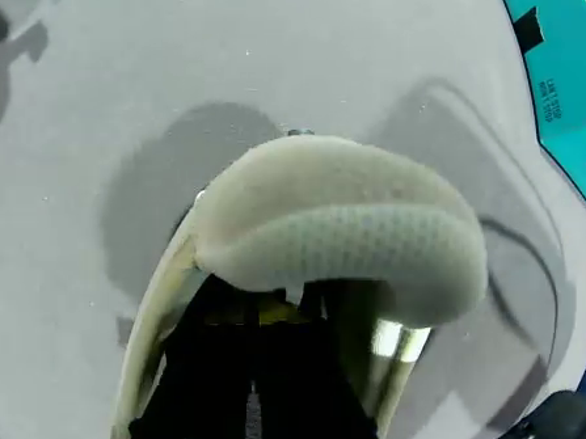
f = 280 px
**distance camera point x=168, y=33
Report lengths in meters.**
Approx. 0.135m

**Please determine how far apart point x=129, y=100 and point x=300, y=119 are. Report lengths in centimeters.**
Approx. 10.2cm

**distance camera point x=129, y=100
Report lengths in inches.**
Approx. 5.2in

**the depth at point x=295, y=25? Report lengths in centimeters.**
Approx. 15.2cm

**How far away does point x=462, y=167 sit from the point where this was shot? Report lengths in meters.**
Approx. 0.173m

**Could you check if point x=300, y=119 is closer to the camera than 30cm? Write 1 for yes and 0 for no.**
1

